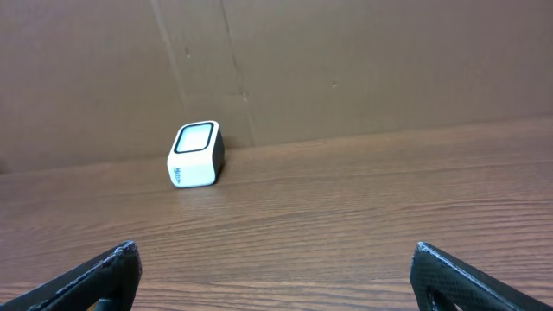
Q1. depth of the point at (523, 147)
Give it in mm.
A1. 449 mm.

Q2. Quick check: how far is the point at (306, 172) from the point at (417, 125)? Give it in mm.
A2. 267 mm.

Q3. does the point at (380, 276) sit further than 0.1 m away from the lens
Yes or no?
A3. Yes.

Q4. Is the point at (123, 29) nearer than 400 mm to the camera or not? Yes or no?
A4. No.

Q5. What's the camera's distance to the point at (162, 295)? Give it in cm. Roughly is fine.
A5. 32 cm.

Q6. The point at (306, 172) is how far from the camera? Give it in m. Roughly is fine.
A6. 0.51 m.

